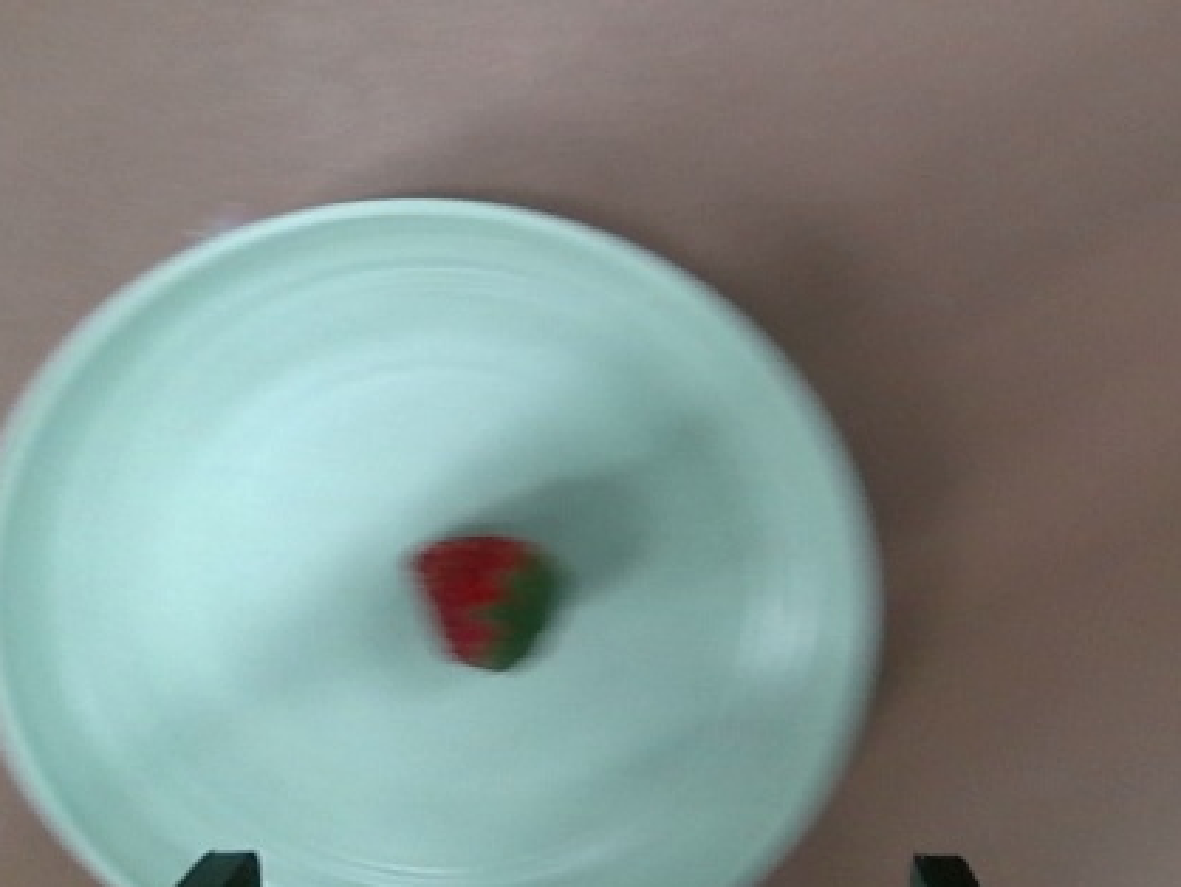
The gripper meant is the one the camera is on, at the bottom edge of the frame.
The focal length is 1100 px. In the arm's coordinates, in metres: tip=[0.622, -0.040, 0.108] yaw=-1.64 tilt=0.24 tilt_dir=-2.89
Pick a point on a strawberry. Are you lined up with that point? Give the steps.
Strawberry: at (490, 586)
Spot straight below the gripper: (580, 582)
Error right in the image ≈ -0.021 m
Error up in the image ≈ 0.008 m
Image right, in the arm's axes = (cos(yaw), sin(yaw)) = (cos(-1.64), sin(-1.64)) = (-0.069, -0.998)
Image up, in the arm's axes = (-sin(yaw), cos(yaw)) = (0.998, -0.069)
Move = error right · image right + error up · image up = -0.021 · (-0.069, -0.998) + 0.008 · (0.998, -0.069) = (0.009, 0.020) m
New position = tip + move = (0.622, -0.040) + (0.009, 0.020) = (0.631, -0.020) m
Distance to move = √(0.009² + 0.020²) = 0.022 m
Lined up (within 0.02 m)? 0.022 ≥ 0.02, so no
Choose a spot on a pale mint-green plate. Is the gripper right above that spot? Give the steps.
Pale mint-green plate: at (340, 388)
Spot straight below the gripper: (580, 582)
Error right in the image ≈ -0.053 m
Error up in the image ≈ 0.050 m
Image right, in the arm's axes = (cos(yaw), sin(yaw)) = (cos(-1.64), sin(-1.64)) = (-0.069, -0.998)
Image up, in the arm's axes = (-sin(yaw), cos(yaw)) = (0.998, -0.069)
Move = error right · image right + error up · image up = -0.053 · (-0.069, -0.998) + 0.050 · (0.998, -0.069) = (0.054, 0.049) m
New position = tip + move = (0.622, -0.040) + (0.054, 0.049) = (0.676, 0.009) m
Distance to move = √(0.054² + 0.049²) = 0.073 m
Lined up (within 0.02 m)? 0.073 ≥ 0.02, so no
